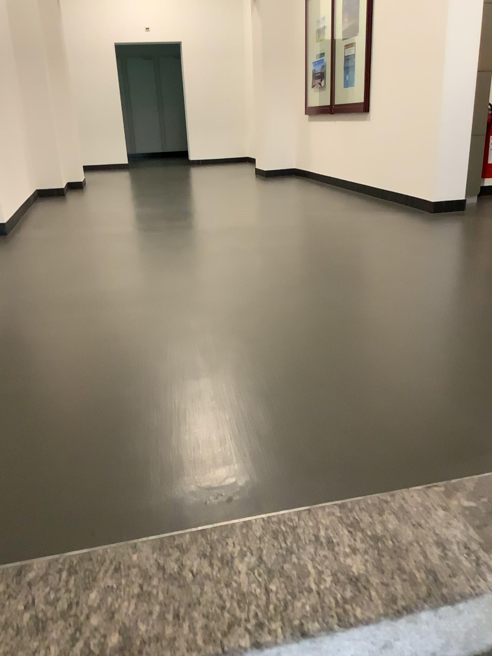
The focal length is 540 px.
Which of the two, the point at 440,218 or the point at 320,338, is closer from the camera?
the point at 320,338

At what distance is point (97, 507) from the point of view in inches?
48.7

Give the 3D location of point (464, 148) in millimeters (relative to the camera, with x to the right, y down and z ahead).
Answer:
(1754, -1380, 4352)

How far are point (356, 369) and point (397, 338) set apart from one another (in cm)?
33

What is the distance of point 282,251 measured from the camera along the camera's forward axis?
138 inches

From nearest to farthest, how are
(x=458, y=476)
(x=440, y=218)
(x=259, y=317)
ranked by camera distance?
1. (x=458, y=476)
2. (x=259, y=317)
3. (x=440, y=218)

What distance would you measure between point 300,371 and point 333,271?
4.17 ft

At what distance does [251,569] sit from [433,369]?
3.42ft

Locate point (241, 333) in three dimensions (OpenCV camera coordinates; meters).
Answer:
(-0.02, 0.05, 2.22)

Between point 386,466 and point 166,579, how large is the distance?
599mm

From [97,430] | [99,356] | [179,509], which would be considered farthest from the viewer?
[99,356]

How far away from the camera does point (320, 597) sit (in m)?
0.99

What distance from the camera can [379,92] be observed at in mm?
4832

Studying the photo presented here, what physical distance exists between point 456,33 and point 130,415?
3.99 metres

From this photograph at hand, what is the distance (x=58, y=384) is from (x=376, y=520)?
1.17m

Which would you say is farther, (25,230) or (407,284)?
(25,230)

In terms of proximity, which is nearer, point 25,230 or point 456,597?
point 456,597

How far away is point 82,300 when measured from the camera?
2764mm

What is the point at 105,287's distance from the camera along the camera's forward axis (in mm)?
2951

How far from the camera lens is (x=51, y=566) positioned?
1075mm

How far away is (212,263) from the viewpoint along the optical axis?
3283mm

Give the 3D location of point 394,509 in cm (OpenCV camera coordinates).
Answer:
(33, 41, 119)

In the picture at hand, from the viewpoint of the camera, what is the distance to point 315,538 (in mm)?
1119
